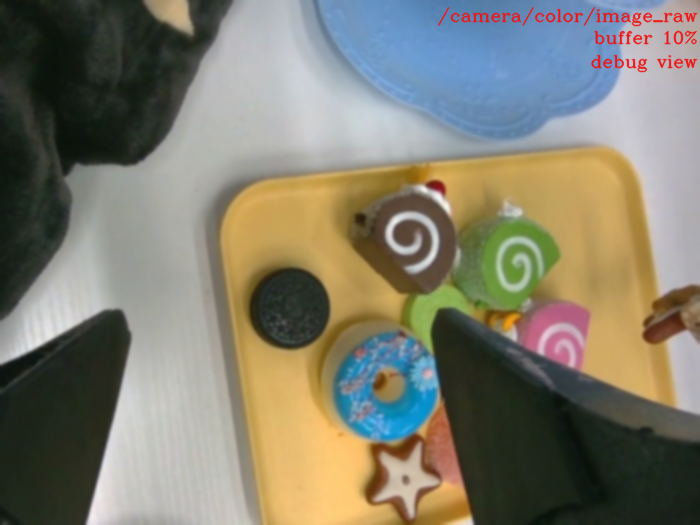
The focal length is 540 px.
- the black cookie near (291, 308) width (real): 46 mm
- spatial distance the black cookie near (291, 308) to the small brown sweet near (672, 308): 215 mm
